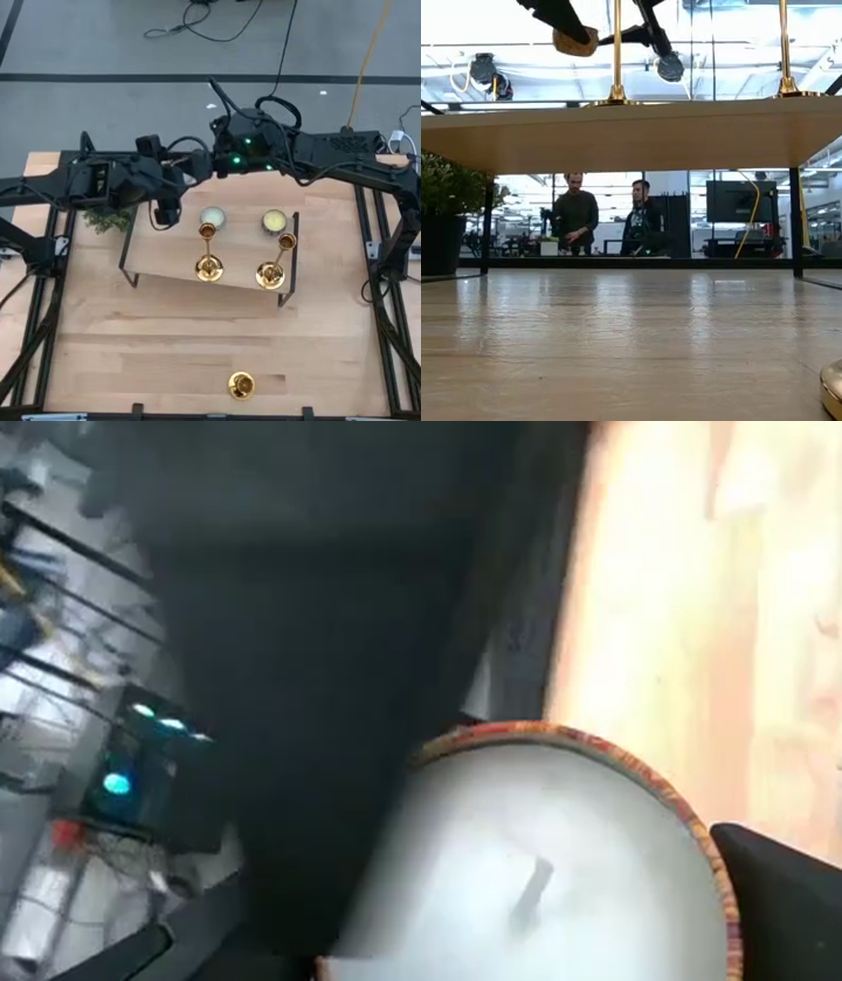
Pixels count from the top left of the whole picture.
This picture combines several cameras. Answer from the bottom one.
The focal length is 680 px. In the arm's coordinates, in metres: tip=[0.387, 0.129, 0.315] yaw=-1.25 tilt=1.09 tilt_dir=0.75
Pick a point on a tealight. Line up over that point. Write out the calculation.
Tealight: at (525, 914)
Where the gripper would land: (508, 854)
Gap right in the picture: about 0.005 m
Gap up in the picture: about -0.012 m
Picture right, in the arm's axes = (cos(yaw), sin(yaw)) = (cos(-1.25), sin(-1.25)) = (0.315, -0.949)
Picture up, in the arm's axes = (-sin(yaw), cos(yaw)) = (0.949, 0.315)
Move = gap right * picture right + gap up * picture up = 0.005 * (0.315, -0.949) + (-0.012) * (0.949, 0.315) = (-0.010, -0.009) m
New position = tip + move = (0.387, 0.129) + (-0.010, -0.009) = (0.377, 0.120) m
Distance to move = sqrt((-0.010)^2 + (-0.009)^2) = 0.013 m
Lined up before the move (within 0.02 m)? 0.013 < 0.02, so yes
